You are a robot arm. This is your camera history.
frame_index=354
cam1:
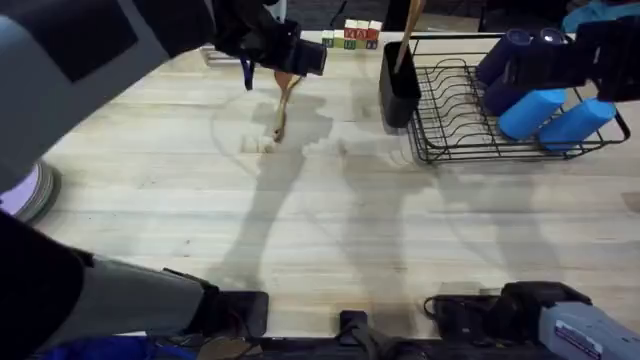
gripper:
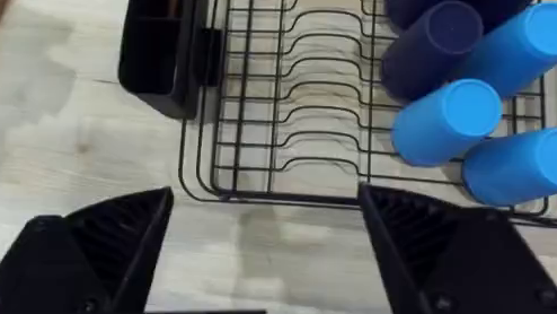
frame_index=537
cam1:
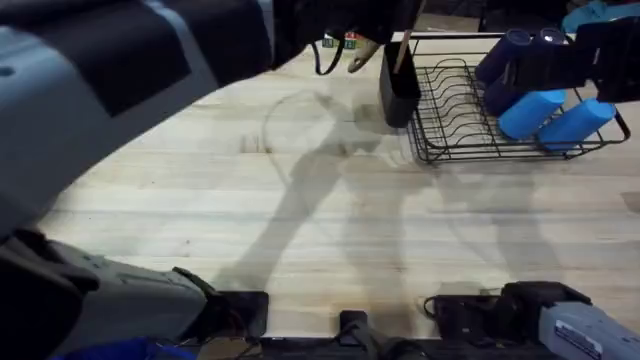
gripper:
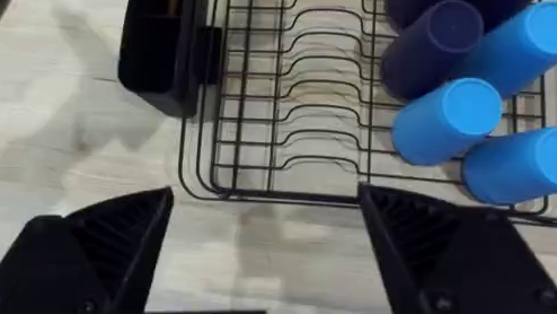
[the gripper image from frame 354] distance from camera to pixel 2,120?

47.8 cm

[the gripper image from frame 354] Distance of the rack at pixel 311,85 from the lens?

49.2 cm

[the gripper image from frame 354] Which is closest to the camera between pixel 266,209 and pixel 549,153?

pixel 549,153

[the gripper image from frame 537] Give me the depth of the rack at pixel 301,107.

48.7 cm

